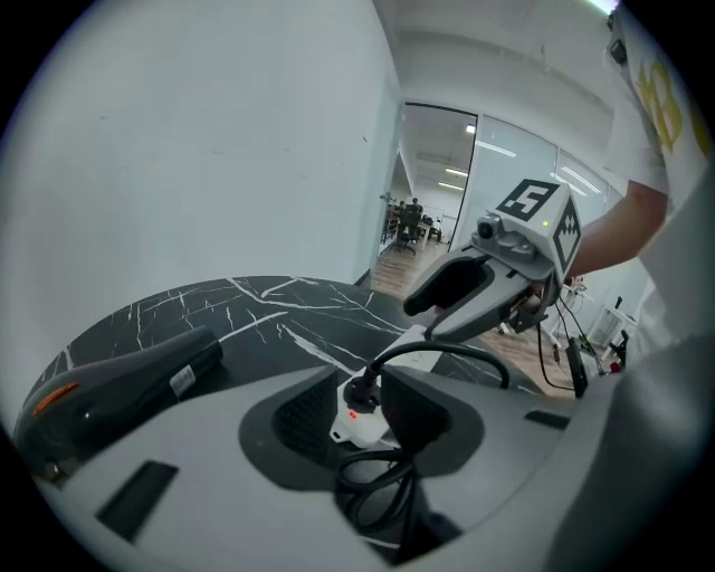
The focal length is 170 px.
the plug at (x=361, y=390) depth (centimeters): 12.1
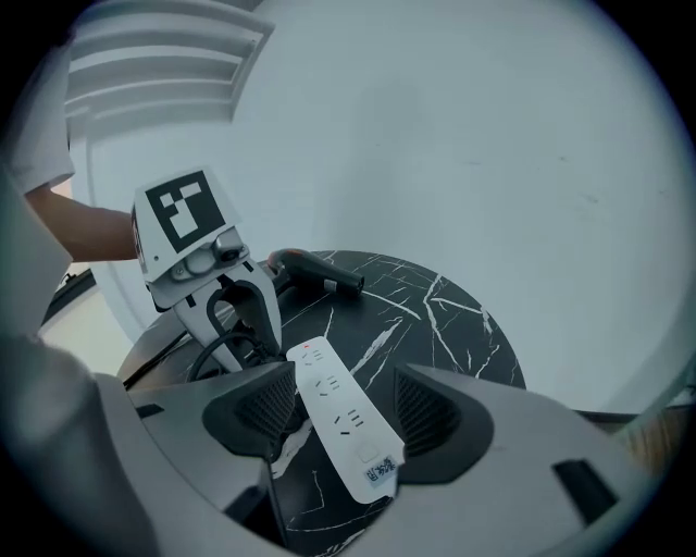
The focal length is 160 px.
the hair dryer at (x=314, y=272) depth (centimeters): 32.6
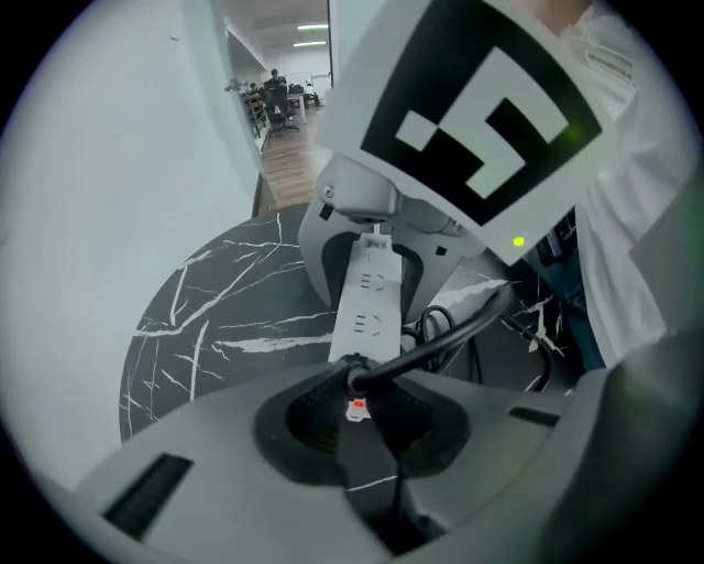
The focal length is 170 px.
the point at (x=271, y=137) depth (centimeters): 246.2
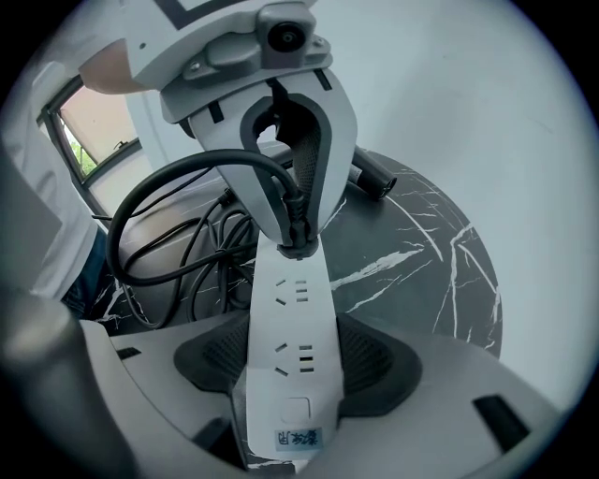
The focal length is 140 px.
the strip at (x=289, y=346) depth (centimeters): 7.4
